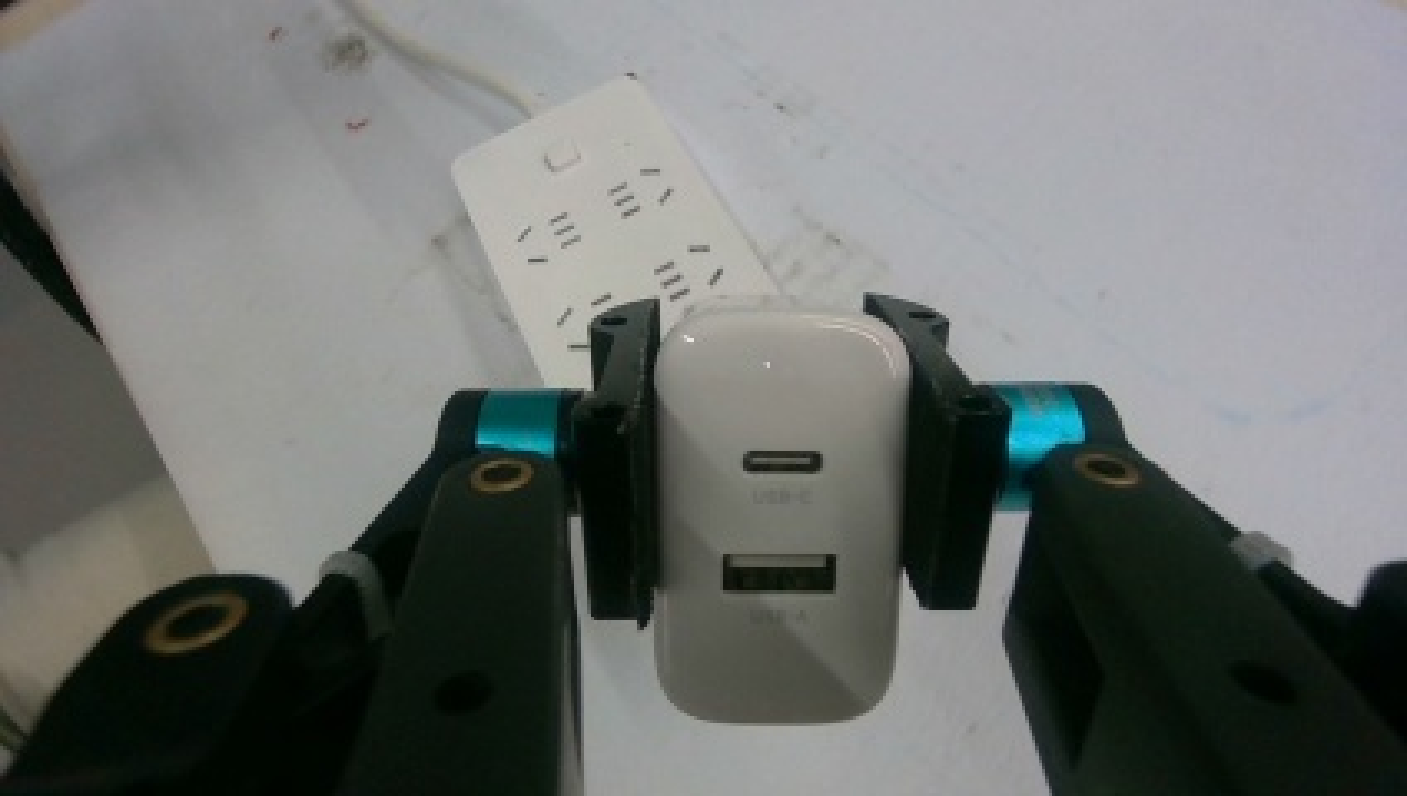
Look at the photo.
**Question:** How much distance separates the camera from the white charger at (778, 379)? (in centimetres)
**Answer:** 9.6cm.

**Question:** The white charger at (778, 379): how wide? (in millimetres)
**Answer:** 33mm.

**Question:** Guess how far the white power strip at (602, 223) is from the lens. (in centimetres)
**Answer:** 26.8cm.

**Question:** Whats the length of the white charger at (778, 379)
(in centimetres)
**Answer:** 5.9cm.

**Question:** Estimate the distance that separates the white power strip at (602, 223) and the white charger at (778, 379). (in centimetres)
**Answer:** 18.9cm.

